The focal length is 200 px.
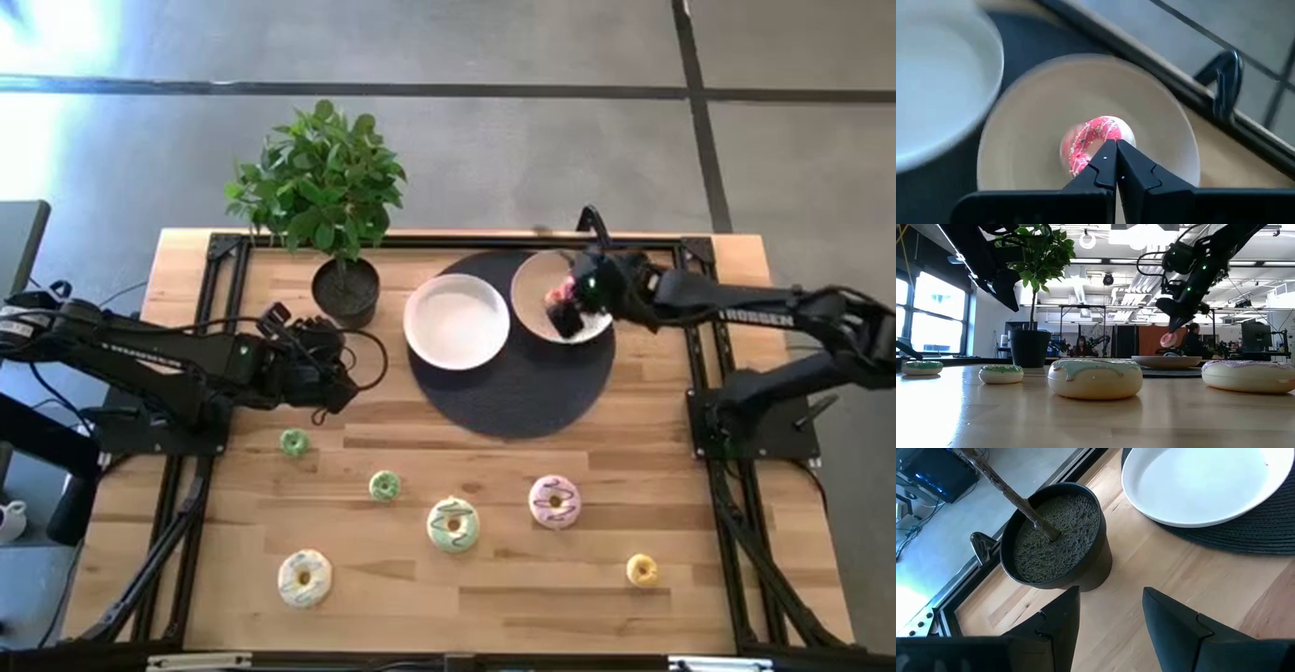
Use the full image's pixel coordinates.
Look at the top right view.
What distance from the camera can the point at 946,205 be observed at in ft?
0.572

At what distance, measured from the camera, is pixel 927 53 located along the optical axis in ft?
0.739

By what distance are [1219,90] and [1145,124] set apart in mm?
97

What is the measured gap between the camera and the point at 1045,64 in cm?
24.2

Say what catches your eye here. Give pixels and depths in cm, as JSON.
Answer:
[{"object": "beige plate", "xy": [1158, 125], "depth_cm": 22.1}, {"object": "pink-red donut", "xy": [1095, 142], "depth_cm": 13.4}]

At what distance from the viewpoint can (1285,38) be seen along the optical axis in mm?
1705

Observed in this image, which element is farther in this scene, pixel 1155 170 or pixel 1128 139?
pixel 1128 139

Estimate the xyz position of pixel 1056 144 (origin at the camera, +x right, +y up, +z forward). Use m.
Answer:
(-0.043, -0.032, 0.203)

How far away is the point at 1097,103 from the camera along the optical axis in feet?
0.745

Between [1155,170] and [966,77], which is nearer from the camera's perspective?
[1155,170]

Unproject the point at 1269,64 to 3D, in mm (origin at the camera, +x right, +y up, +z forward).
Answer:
(1336, 378, 1566)

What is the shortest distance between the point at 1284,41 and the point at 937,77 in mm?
2352

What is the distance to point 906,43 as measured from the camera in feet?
0.742

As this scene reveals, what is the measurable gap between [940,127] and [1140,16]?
5.170 ft

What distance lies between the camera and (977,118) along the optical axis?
0.626ft

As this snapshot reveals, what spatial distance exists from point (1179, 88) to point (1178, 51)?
1.344 meters

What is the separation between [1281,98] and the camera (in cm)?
146.1

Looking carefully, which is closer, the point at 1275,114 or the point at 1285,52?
the point at 1275,114
